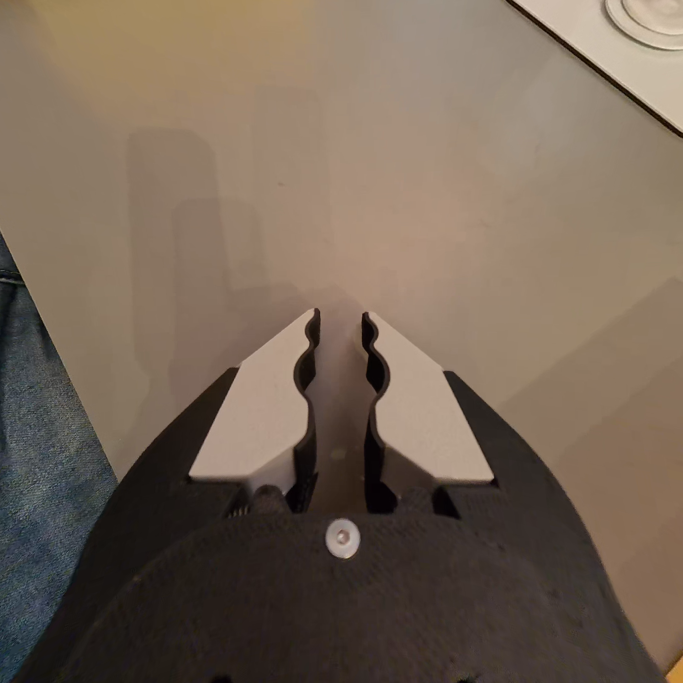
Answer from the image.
Comparing pixel (93, 160) with pixel (351, 12), the object at greater depth is pixel (351, 12).
Pixel (534, 403) lies at roughly 6.0 inches from the camera.
The vector from pixel (144, 318) to pixel (351, 12) has a length of 11.1 inches.
Comparing pixel (672, 115) with pixel (144, 318), the nearer to the camera is pixel (144, 318).
The camera's distance to pixel (388, 268) comes out to 6.6 inches.
The vector from pixel (27, 423) to pixel (388, 268) has a length of 8.6 inches.
Pixel (27, 423) has a depth from the camera of 6.2 inches.
